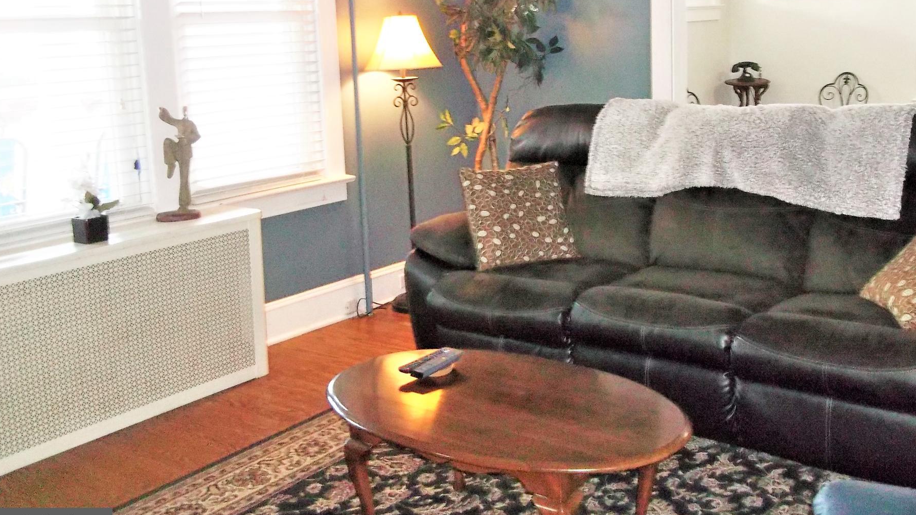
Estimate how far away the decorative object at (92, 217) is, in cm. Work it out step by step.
Edges: (92, 192), (77, 243)
Physical span ≈ 19.3 cm
Apparent span = √((92 − 77)² + (243 − 192)²) = 53 px
Focal length ≈ 970 px
Depth = focal length × physical span ÷ apparent span = 970 × 19.3 ÷ 53 = 353.2 cm
